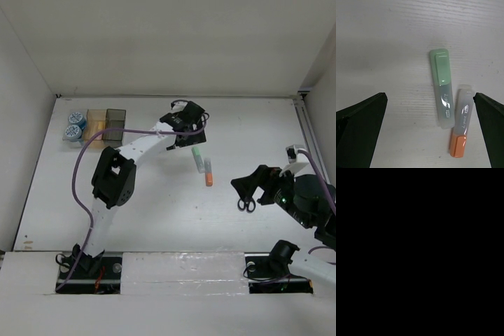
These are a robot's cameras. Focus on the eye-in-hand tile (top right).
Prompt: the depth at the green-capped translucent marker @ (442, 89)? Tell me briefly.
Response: Depth: 19.7cm.

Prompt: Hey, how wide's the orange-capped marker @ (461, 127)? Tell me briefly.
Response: 2.2cm

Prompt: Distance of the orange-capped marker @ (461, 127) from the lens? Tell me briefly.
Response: 22.6cm.

